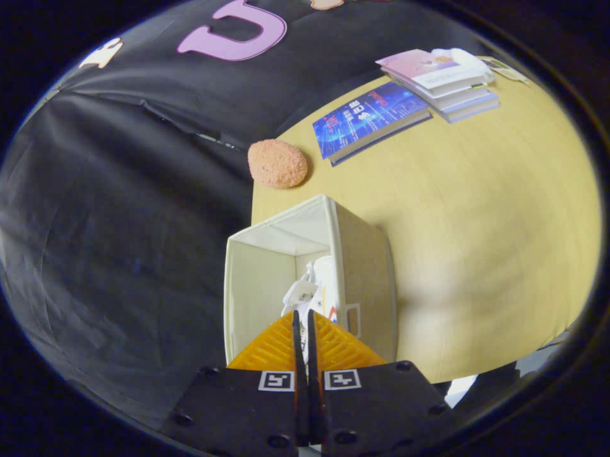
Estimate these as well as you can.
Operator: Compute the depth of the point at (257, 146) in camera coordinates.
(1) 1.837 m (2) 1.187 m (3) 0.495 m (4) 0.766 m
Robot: 3
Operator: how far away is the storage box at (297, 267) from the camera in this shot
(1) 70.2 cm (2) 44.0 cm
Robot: 2
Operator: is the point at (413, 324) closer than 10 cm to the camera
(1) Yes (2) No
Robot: 2
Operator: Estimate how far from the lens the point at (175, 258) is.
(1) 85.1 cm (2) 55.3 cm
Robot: 2
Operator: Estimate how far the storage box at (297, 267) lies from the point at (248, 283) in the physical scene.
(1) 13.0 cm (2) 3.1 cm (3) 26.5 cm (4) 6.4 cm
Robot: 1
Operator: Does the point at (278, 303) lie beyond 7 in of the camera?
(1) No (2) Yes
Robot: 2
